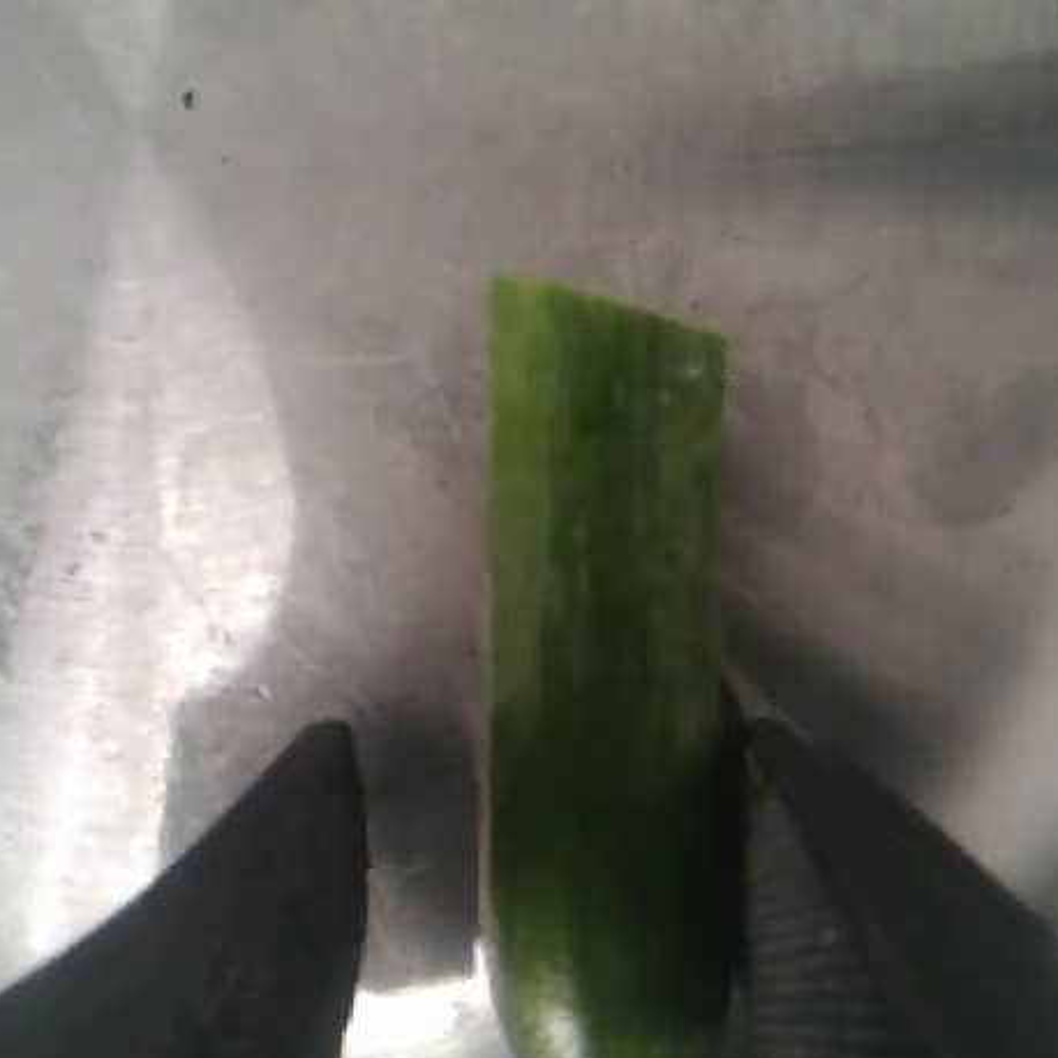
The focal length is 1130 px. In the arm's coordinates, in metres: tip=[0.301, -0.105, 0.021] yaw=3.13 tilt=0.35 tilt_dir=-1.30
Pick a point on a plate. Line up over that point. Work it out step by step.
Plate: at (54, 465)
Spot straight below the gripper: (548, 806)
Gap right in the picture ≈ -0.054 m
Gap up in the picture ≈ 0.036 m
Picture right, in the arm's axes = (cos(yaw), sin(yaw)) = (cos(3.13), sin(3.13)) = (-1.000, 0.012)
Picture up, in the arm's axes = (-sin(yaw), cos(yaw)) = (-0.012, -1.000)
Move = gap right × picture right + gap up × picture up = -0.054 × (-1.000, 0.012) + 0.036 × (-0.012, -1.000) = (0.054, -0.037) m
Goal = tip + move = (0.301, -0.105) + (0.054, -0.037) = (0.355, -0.142) m
Length of the move = √(0.054² + (-0.037)²) = 0.065 m
Already lined up (within 0.02 m)? 0.065 ≥ 0.02, so no
